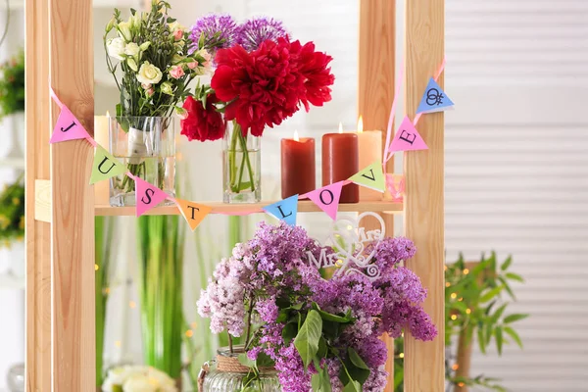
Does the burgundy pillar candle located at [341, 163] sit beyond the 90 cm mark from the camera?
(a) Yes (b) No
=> a
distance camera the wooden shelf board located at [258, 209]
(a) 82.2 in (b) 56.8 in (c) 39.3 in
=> a
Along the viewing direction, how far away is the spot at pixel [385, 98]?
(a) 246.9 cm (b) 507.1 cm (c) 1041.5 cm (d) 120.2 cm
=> a
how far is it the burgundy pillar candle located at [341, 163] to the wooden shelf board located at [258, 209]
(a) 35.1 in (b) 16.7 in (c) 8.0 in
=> c
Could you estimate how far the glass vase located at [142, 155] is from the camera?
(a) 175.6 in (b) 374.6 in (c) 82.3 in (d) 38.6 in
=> c
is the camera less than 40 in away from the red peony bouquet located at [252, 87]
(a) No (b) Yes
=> a
